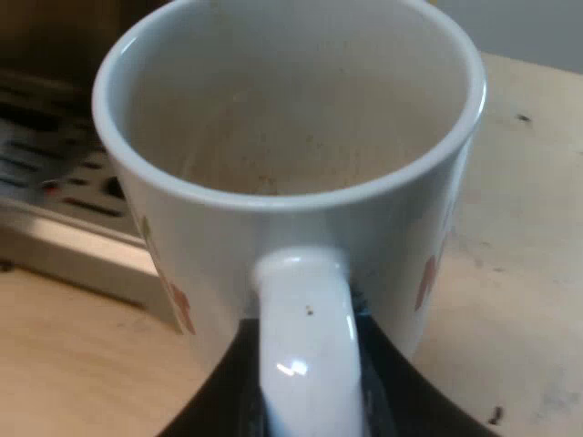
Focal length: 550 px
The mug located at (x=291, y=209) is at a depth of 9.9 centimeters.
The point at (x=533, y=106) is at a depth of 54.1 centimeters.
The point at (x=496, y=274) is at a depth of 39.8 centimeters.
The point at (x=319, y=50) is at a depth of 15.2 centimeters.
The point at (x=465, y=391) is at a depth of 33.6 centimeters.
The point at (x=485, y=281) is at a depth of 39.3 centimeters.
